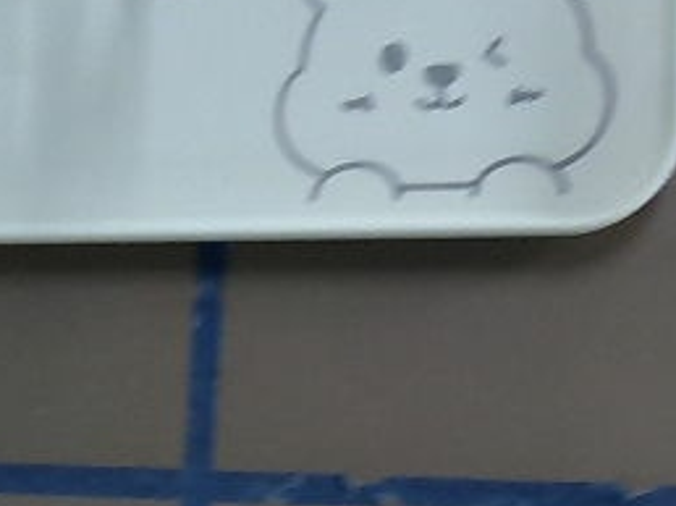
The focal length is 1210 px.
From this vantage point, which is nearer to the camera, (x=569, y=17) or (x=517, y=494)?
(x=517, y=494)

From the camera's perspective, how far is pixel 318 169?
15.07 inches

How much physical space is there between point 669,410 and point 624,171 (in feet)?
0.23

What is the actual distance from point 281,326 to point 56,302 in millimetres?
76

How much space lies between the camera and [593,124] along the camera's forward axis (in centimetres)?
36.4

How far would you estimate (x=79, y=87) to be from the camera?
409 millimetres

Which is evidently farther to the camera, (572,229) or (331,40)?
(331,40)

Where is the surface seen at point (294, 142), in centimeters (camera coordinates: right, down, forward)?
(-1.3, -3.4, 38.7)

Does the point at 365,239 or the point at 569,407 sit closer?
the point at 569,407

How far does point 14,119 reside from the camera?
1.355 feet

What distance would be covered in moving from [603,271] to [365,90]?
0.09 m

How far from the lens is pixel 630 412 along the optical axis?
345 millimetres

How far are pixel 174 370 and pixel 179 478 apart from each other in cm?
3.4

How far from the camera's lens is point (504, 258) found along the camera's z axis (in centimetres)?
36.4

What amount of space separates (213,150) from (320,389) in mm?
84

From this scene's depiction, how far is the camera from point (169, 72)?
403mm

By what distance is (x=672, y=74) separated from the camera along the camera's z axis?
359 mm

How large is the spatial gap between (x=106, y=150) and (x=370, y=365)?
113mm

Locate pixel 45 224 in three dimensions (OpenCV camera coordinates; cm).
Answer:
(-9.3, -0.9, 39.8)

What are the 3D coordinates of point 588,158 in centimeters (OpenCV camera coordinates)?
(7.5, -2.8, 36.2)

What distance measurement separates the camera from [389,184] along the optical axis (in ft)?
1.23
